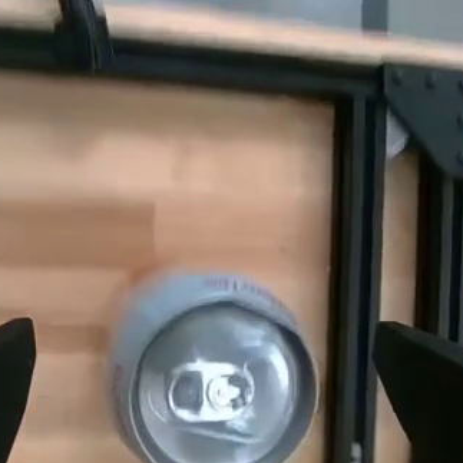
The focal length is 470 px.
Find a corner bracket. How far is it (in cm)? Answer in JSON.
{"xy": [435, 118], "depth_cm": 25.7}
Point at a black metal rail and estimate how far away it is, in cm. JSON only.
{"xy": [357, 273], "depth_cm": 25.9}
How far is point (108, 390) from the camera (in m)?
0.249
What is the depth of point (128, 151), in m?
0.252
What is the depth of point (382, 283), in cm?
27.1
